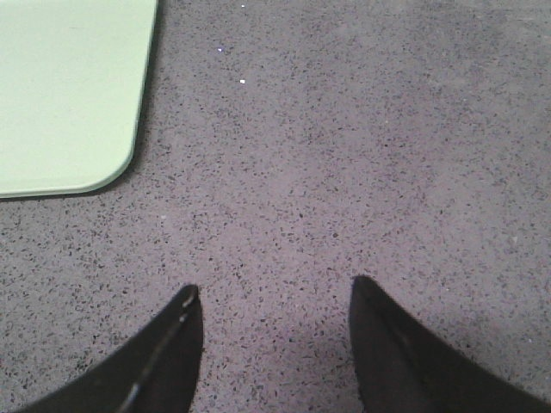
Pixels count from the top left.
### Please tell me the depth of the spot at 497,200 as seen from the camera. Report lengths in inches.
11.4

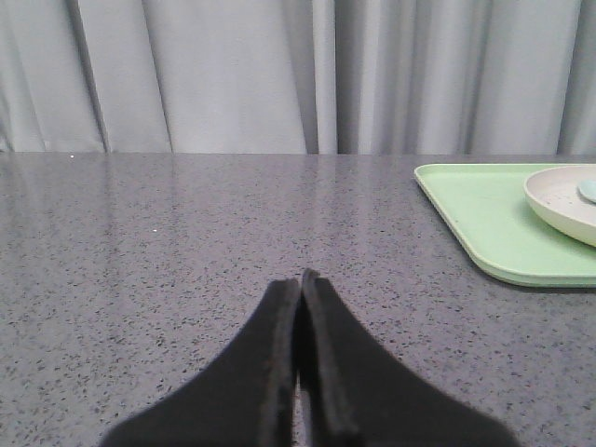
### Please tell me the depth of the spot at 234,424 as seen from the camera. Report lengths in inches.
2.3

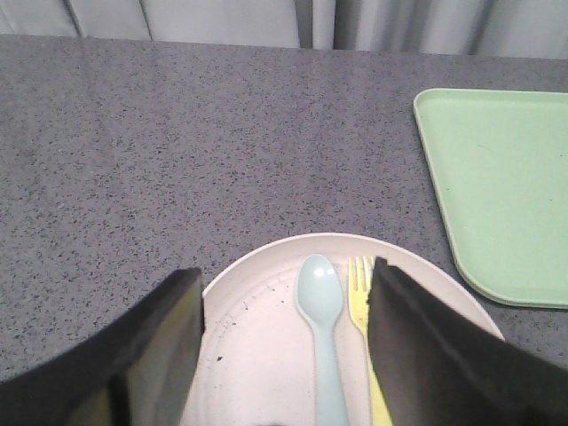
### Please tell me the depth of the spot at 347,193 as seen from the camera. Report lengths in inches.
15.1

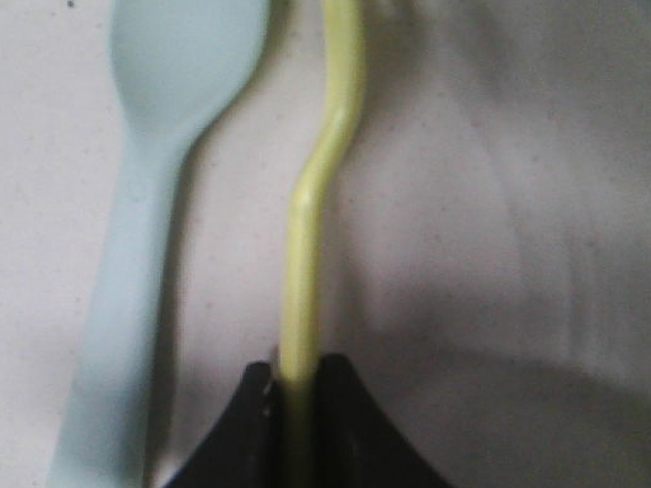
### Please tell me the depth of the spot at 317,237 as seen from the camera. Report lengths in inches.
4.5

